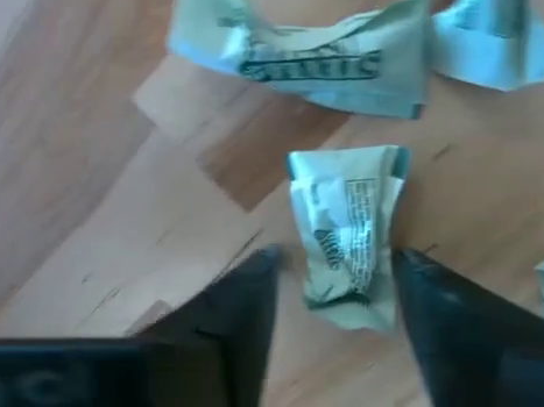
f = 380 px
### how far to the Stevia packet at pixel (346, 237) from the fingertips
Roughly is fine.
around 2 cm

